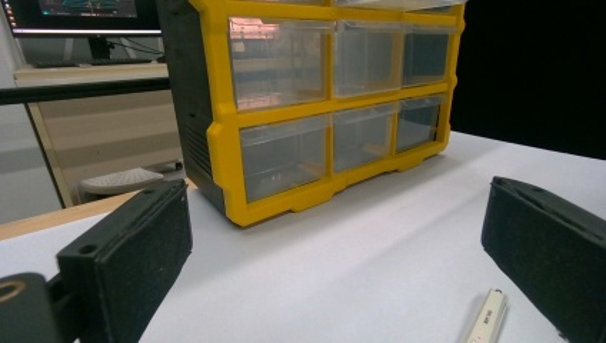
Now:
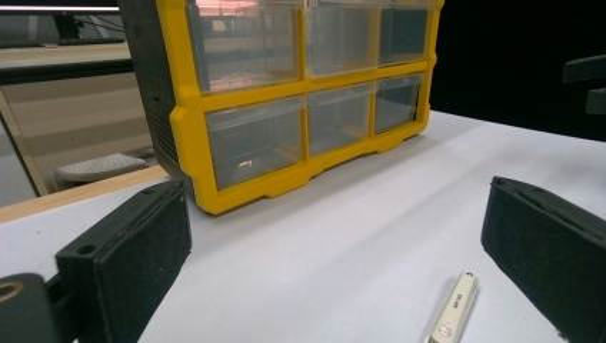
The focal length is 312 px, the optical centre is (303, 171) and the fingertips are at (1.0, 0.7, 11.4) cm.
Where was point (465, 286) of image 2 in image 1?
[494, 303]
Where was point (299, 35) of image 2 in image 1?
[327, 57]
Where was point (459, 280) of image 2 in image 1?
[487, 296]
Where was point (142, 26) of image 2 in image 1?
[184, 49]
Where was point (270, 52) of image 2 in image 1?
[298, 72]
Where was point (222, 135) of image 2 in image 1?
[252, 150]
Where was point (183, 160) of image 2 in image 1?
[217, 173]
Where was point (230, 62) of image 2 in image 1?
[259, 81]
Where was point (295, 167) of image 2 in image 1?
[319, 183]
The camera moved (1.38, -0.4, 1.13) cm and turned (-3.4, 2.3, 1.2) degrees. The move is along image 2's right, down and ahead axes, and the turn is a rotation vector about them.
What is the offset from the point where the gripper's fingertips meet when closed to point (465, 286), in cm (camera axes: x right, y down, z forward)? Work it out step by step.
Same point in image 1: (494, 303)
Lens distortion: small
With the camera's turn undone = (494, 303) rotated by (3.4, -2.3, -1.2) degrees = (476, 275)
Disparity in x = 476 - 465 = 11 px
Pixels from centre = 476 - 303 = 173 px
Depth = (focal length · move right - pixels from centre · move ahead) / disparity = (312 · 1.38 - 173 · 1.13) / 11 = (430.56 - 195.49) / 11 = 235.07 / 11 = 21.4 cm
Right of the camera ≈ 11.2 cm
Down from the camera ≈ 8.0 cm
From the fingertips = (right, down, depth) - fingertips = (11.2, 8.0, 21.4) - (1.0, 0.7, 11.4) = (10.2, 7.3, 10.0) cm
Between the fingers? no
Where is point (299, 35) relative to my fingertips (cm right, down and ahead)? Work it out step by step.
Same point in image 1: (327, 57)
Lens distortion: small
With the camera's turn undone = (327, 57) rotated by (3.4, -2.3, -1.2) degrees = (312, 35)
Disparity in x = 312 - 299 = 13 px
Pixels from centre = 312 - 303 = 9 px
Depth = (focal length · move right - pixels from centre · move ahead) / disparity = (312 · 1.38 - 9 · 1.13) / 13 = (430.56 - 10.17) / 13 = 420.39 / 13 = 32.3 cm
Right of the camera ≈ -0.4 cm
Down from the camera ≈ -14.3 cm
From the fingertips = (right, down, depth) - fingertips = (-0.4, -14.3, 32.3) - (1.0, 0.7, 11.4) = (-1.4, -15.0, 20.9) cm
Between the fingers? no
